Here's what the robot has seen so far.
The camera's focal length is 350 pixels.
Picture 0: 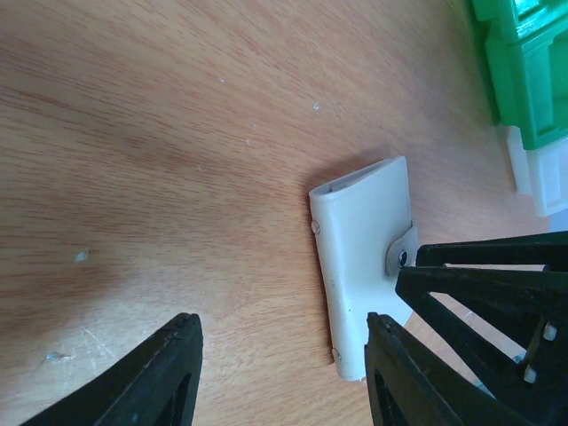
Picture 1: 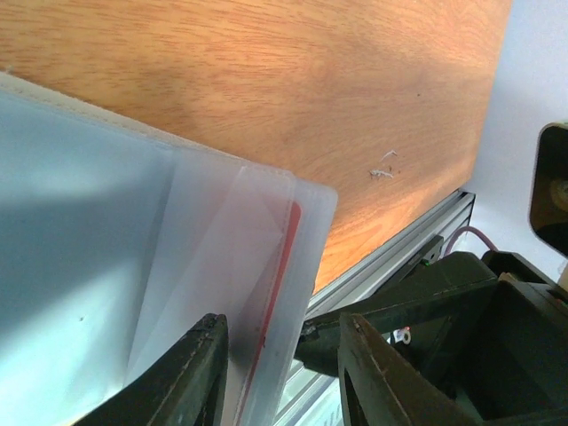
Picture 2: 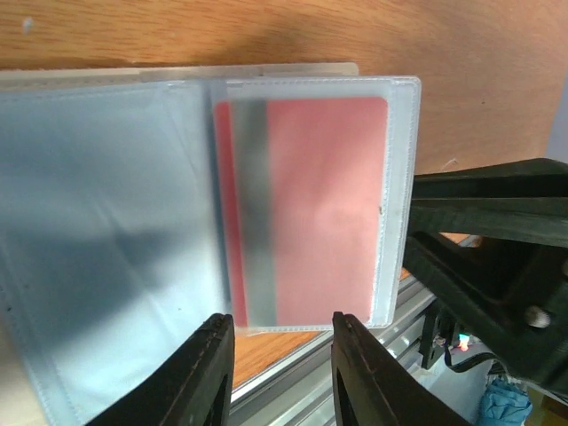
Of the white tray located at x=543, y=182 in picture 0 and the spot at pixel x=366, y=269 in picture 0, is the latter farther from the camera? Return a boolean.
false

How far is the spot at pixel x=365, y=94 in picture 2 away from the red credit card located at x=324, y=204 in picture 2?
~3.8 centimetres

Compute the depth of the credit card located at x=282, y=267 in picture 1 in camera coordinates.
~9.7 centimetres

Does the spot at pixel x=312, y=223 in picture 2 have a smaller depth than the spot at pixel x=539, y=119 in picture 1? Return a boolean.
true

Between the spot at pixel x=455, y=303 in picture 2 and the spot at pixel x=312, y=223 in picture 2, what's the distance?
~6.1 centimetres

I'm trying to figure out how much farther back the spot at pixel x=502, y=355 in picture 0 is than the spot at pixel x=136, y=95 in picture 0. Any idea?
~4.6 centimetres

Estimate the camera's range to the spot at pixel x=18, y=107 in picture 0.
~8.7 centimetres

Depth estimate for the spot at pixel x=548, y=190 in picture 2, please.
~13.7 centimetres

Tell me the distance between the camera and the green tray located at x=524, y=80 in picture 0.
~27.6 centimetres

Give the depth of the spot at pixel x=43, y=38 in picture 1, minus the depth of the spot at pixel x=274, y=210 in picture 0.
-6.4 centimetres

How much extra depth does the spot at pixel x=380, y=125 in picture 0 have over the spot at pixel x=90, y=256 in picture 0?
~9.8 centimetres

